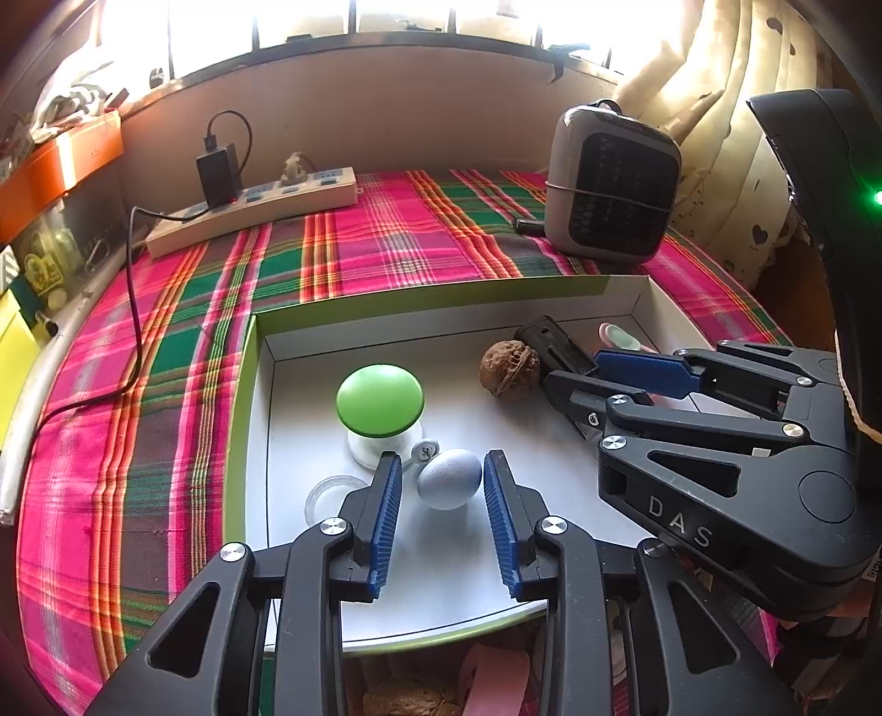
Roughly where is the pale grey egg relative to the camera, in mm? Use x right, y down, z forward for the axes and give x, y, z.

(3, 36, 113)

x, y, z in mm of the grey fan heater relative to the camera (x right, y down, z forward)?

(136, -147, 209)

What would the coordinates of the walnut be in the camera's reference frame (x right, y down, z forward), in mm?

(30, -2, 148)

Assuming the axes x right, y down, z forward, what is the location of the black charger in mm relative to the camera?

(-235, -207, 258)

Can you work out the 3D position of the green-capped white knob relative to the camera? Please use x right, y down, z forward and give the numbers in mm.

(-22, 10, 123)

